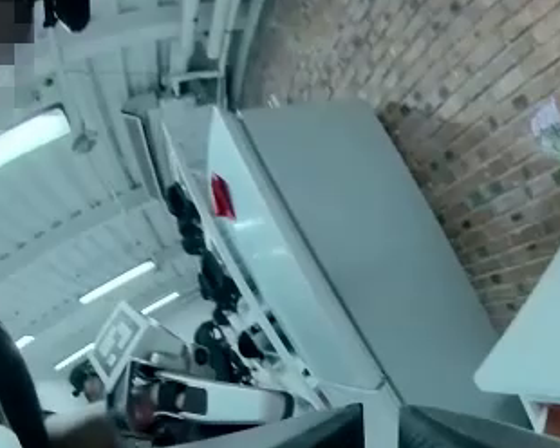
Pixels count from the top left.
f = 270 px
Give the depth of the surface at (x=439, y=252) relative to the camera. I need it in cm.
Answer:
83.4 cm
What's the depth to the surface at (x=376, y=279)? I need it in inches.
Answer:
28.7 in
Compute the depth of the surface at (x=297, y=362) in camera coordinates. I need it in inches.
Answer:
42.7 in
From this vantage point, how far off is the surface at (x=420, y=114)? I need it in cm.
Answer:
89.3 cm
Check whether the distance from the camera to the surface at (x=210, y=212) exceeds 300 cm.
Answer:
no
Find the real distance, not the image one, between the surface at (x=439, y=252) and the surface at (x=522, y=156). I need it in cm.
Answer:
42.9 cm
